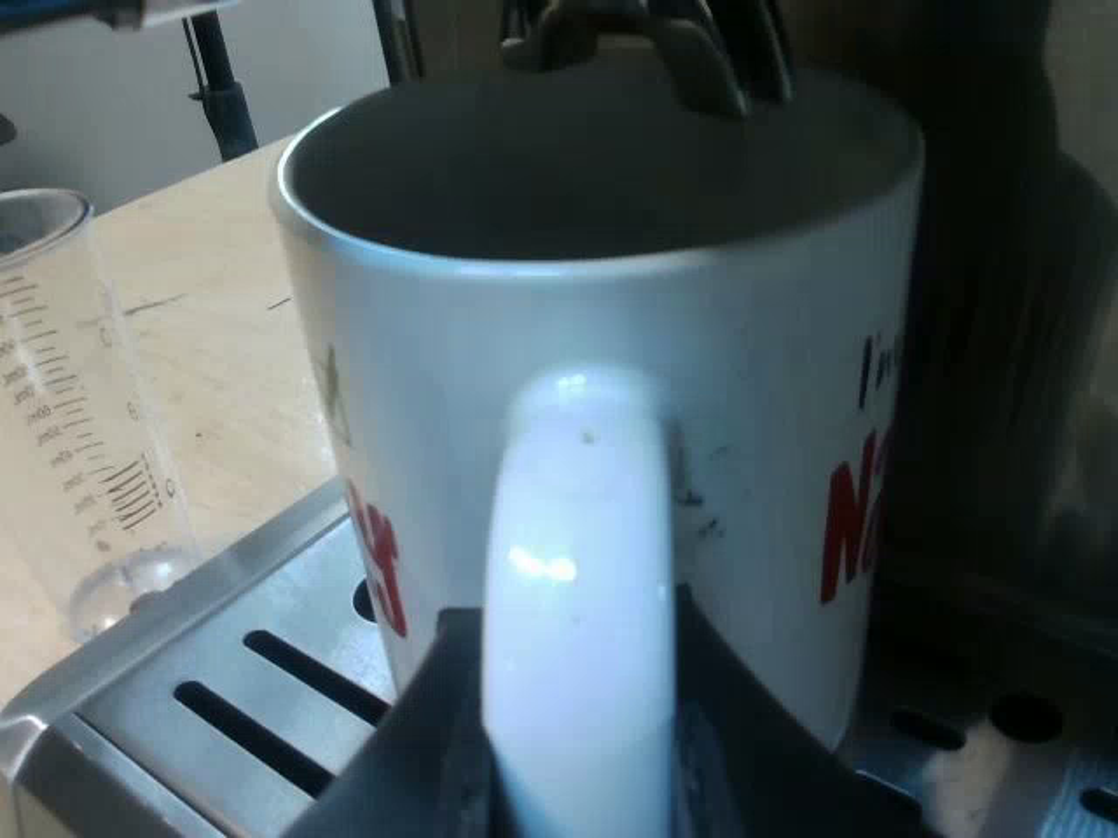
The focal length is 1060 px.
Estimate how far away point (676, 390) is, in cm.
12.4
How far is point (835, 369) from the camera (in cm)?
13.5
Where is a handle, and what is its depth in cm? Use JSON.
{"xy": [579, 578], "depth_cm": 9.3}
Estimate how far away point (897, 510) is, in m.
0.200
